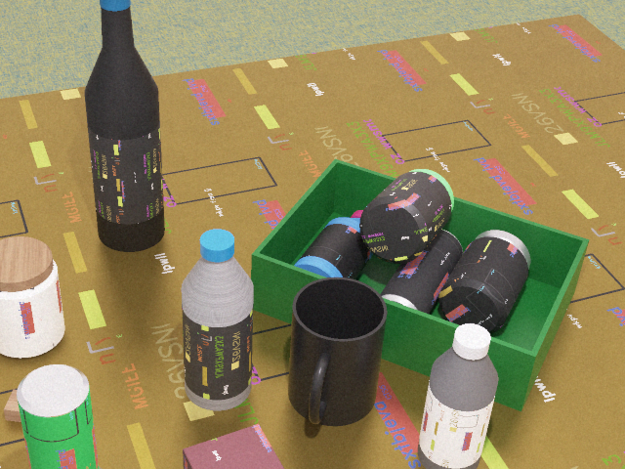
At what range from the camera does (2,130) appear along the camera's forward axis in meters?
1.34

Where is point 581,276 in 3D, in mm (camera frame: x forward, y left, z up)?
(1171, -305, -47)

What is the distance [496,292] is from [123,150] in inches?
16.15

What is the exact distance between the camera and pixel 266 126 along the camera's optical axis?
138.1 centimetres

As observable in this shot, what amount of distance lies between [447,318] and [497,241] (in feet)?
0.32

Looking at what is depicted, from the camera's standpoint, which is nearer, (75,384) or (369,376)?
(75,384)

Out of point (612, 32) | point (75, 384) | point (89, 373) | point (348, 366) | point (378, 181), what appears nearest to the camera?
point (75, 384)

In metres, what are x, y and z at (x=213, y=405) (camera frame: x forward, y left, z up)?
(0.981, 0.094, -0.163)

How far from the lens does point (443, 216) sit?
3.550ft

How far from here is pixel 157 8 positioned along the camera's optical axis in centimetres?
364.3

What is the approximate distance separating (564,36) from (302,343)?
0.91 meters

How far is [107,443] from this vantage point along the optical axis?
948mm

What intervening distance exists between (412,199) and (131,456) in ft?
1.21

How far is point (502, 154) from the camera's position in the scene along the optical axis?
4.453 ft

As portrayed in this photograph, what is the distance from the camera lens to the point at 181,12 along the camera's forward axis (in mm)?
3629

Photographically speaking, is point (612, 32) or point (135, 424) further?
point (612, 32)

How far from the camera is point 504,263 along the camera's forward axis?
1068mm
